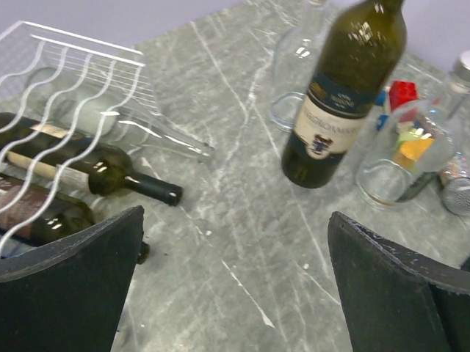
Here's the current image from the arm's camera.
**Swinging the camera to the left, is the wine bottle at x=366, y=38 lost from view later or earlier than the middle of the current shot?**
Earlier

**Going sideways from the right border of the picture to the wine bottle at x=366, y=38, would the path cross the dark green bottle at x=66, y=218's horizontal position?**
No

